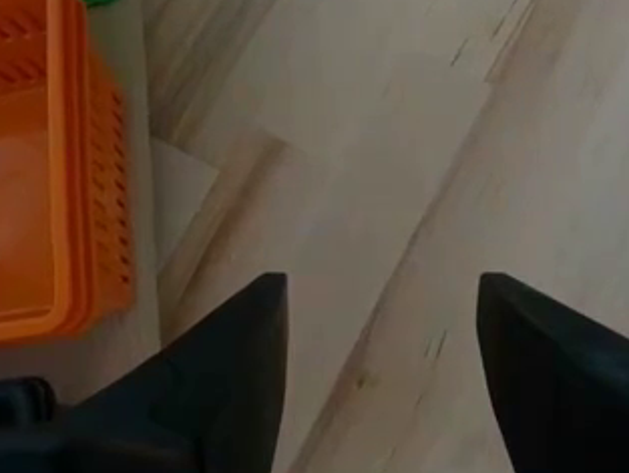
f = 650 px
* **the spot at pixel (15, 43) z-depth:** 0.224 m
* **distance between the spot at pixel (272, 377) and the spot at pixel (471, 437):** 0.196 m
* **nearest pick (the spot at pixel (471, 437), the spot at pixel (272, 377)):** the spot at pixel (272, 377)
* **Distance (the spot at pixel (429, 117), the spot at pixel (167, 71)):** 0.129 m
